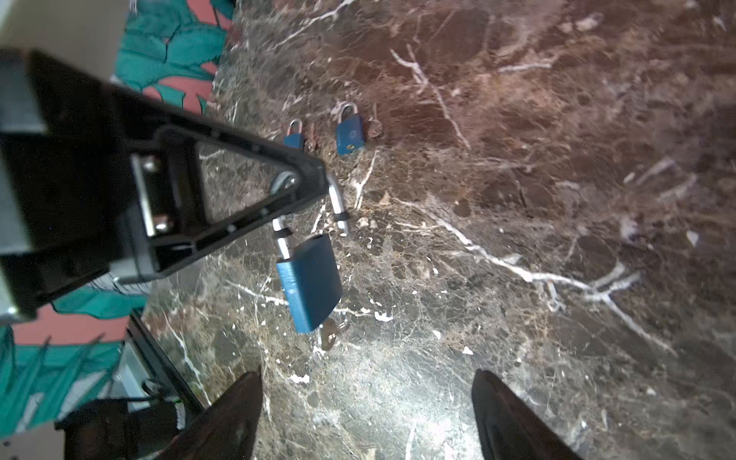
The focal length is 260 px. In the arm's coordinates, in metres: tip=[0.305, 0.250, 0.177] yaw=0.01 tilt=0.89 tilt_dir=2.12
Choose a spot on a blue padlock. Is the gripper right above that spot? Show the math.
Blue padlock: pixel (311, 283)
Where the gripper would land: (462, 342)
Error right in the picture ~ -0.042 m
Error up in the picture ~ 0.038 m
Picture right, in the arm's axes = (cos(yaw), sin(yaw)) = (cos(0.01), sin(0.01)) = (1.000, 0.010)
Picture up, in the arm's axes = (-sin(yaw), cos(yaw)) = (-0.010, 1.000)
Move = error right * picture right + error up * picture up = -0.042 * (1.000, 0.010) + 0.038 * (-0.010, 1.000) = (-0.042, 0.038) m
Target = tip + move = (0.305, 0.250) + (-0.042, 0.038) = (0.263, 0.288) m
Distance to move = sqrt((-0.042)**2 + 0.038**2) = 0.057 m
Lined up (within 0.02 m)? 0.057 >= 0.02, so no
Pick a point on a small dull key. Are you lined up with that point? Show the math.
Small dull key: pixel (331, 335)
Where the gripper would land: (462, 342)
Error right in the picture ~ -0.147 m
Error up in the picture ~ 0.000 m
Picture right, in the arm's axes = (cos(yaw), sin(yaw)) = (cos(0.01), sin(0.01)) = (1.000, 0.010)
Picture up, in the arm's axes = (-sin(yaw), cos(yaw)) = (-0.010, 1.000)
Move = error right * picture right + error up * picture up = -0.147 * (1.000, 0.010) + 0.000 * (-0.010, 1.000) = (-0.147, -0.001) m
Target = tip + move = (0.305, 0.250) + (-0.147, -0.001) = (0.158, 0.249) m
Distance to move = sqrt((-0.147)**2 + (-0.001)**2) = 0.147 m
Lined up (within 0.02 m)? 0.147 >= 0.02, so no
